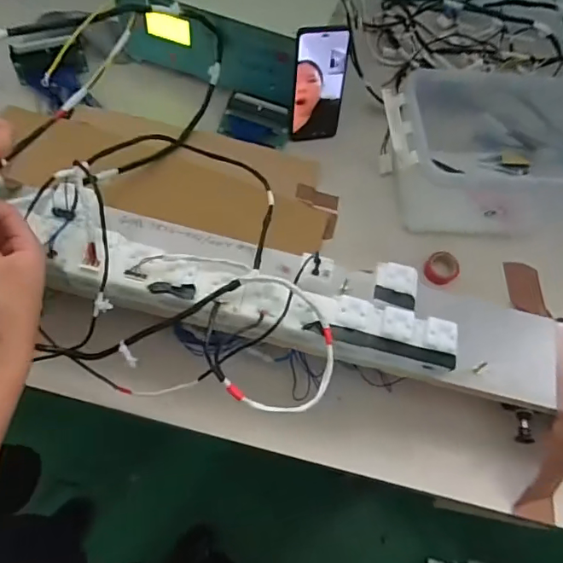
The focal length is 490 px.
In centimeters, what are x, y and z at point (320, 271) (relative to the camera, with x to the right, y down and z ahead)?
(4.2, -1.1, 52.6)

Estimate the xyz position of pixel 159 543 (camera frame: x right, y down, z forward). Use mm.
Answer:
(-331, 710, 1326)

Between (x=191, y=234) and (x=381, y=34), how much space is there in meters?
0.612

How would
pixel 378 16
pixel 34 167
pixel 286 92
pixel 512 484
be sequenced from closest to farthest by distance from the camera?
pixel 512 484 → pixel 34 167 → pixel 286 92 → pixel 378 16

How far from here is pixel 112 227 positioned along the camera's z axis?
560 mm

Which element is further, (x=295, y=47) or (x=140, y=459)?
(x=140, y=459)

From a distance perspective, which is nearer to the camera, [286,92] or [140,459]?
[286,92]

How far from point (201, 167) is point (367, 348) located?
0.395 meters

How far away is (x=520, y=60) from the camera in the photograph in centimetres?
92.4

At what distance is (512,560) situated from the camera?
136.6 cm

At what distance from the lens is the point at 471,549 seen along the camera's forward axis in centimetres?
140.1

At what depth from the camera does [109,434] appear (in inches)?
54.63

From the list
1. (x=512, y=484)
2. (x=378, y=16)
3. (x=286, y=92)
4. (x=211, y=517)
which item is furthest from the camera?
(x=211, y=517)

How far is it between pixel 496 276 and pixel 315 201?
0.283 meters

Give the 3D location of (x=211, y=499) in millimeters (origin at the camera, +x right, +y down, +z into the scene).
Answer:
(-195, 611, 1374)

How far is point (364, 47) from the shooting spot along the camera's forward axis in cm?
81.9

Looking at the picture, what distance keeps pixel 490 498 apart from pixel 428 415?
0.109 m

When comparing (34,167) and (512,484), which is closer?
(512,484)

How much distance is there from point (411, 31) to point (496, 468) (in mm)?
752

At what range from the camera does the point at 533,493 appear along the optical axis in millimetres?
545

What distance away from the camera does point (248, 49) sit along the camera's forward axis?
2.415ft

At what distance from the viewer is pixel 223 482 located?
1.387m

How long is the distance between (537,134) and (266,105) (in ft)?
1.500
